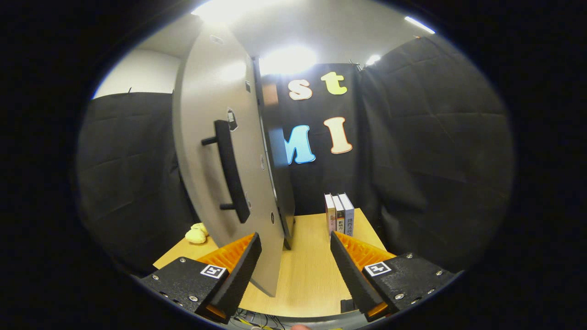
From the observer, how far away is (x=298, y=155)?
1.09 m

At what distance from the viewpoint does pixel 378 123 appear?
0.90 metres

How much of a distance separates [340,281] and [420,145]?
0.86 meters

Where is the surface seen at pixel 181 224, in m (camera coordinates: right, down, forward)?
(-0.957, 0.506, 0.877)

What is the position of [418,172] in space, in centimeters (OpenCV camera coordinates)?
(70.0, 1.0, 66.7)

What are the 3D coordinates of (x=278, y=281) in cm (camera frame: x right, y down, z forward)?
(-7.2, 46.5, 40.5)

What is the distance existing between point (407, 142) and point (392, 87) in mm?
430

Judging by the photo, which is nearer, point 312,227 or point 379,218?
point 312,227

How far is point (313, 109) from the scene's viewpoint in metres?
1.02

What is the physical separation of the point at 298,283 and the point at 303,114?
1147mm

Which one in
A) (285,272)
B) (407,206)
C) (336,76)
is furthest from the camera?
(336,76)

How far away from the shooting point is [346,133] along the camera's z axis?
1.01 meters

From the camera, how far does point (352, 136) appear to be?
100.8 centimetres

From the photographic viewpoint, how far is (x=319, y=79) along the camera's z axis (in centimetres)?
97.2

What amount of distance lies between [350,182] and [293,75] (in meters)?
1.09

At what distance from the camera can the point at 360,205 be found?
1063mm

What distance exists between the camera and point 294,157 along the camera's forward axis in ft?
3.58

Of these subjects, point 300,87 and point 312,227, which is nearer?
point 312,227

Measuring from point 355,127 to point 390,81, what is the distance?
0.49m

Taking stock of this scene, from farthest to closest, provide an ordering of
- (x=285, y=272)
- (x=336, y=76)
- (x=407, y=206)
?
(x=336, y=76)
(x=407, y=206)
(x=285, y=272)

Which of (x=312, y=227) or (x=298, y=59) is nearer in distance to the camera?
(x=312, y=227)

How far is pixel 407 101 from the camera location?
2.047 feet

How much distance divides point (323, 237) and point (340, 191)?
49.1cm
